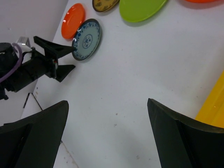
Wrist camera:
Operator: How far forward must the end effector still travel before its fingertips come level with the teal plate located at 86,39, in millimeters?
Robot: 355mm
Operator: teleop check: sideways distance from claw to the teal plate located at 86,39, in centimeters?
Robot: 8.3cm left
